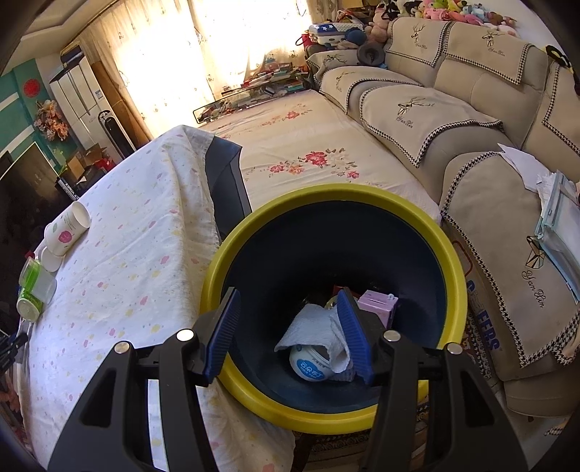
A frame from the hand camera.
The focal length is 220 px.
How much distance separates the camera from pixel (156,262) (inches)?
6.7 in
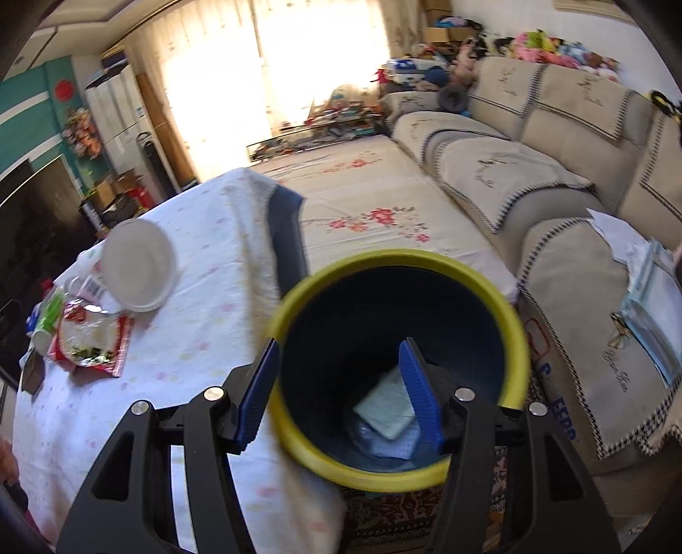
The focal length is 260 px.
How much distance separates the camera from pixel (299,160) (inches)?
79.1 in
